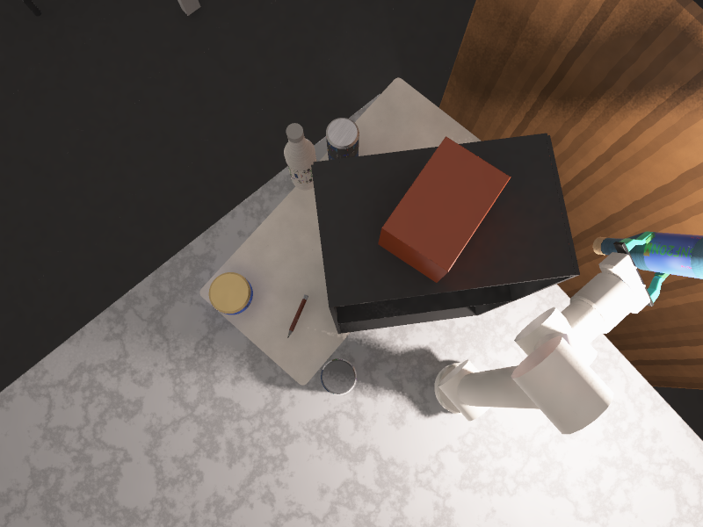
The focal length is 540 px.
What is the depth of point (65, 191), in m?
2.022
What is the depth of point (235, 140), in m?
2.063
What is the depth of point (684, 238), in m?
0.756
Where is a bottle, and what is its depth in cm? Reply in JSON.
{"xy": [663, 253], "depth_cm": 77.3}
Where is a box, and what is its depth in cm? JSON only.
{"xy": [442, 209], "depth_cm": 55.7}
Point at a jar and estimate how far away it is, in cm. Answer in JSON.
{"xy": [338, 377], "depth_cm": 98.4}
